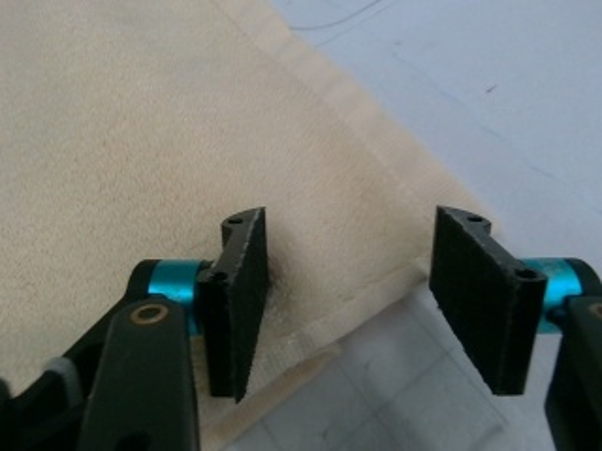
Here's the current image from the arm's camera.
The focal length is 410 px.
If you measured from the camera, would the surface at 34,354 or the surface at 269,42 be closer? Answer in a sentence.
The surface at 34,354 is nearer the lens.
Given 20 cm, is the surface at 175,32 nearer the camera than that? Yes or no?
Yes.
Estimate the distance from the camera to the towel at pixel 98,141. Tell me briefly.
Estimated at 15.0 cm.
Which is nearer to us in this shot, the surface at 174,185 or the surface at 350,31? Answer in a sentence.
That's the surface at 174,185.
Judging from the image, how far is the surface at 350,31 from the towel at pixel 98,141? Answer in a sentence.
I get 10.4 cm.
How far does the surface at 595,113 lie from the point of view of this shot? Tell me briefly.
Estimated at 13.0 cm.
